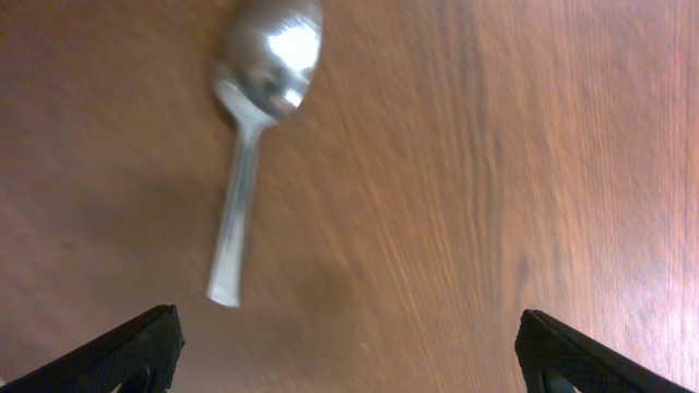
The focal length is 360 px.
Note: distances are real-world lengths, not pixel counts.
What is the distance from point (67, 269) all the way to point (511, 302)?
28.0 centimetres

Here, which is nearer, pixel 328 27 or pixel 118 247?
pixel 328 27

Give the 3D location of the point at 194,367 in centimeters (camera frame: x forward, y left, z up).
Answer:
(25.7, 11.1, -12.6)

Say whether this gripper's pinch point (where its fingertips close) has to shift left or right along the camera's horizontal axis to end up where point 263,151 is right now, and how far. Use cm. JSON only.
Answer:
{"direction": "left", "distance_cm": 4.2}

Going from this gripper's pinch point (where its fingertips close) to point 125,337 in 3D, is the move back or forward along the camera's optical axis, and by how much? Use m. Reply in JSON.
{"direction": "back", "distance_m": 0.022}

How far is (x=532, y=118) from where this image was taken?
159 mm

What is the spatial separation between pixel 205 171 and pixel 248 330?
112 millimetres

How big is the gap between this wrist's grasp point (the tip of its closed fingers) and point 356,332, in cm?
14.0

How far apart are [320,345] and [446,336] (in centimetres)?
8.1

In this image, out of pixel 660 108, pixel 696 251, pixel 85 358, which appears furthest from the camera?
pixel 696 251

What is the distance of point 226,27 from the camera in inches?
6.20

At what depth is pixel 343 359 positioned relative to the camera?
0.775ft

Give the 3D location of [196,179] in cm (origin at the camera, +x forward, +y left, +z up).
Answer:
(19.1, 8.1, 0.8)

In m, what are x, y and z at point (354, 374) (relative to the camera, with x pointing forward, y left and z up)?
(0.241, -0.006, -0.123)

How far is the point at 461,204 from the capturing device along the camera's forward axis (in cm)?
18.0

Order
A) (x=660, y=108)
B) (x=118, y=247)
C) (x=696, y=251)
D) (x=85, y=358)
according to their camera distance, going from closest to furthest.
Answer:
(x=85, y=358)
(x=660, y=108)
(x=696, y=251)
(x=118, y=247)

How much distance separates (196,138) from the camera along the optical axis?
18.1cm

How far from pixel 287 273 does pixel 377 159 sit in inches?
3.49

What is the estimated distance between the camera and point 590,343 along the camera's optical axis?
2.81 inches

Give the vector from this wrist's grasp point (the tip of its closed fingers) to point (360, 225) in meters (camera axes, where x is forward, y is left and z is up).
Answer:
(0.097, -0.008, 0.019)

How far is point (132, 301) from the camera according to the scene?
23.6 cm

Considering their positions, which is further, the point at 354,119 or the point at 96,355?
the point at 354,119

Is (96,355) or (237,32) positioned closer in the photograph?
(96,355)

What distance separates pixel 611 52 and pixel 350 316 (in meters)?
0.187

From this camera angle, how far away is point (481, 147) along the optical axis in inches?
6.58

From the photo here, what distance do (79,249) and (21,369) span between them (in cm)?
15.5

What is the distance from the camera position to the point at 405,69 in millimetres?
156
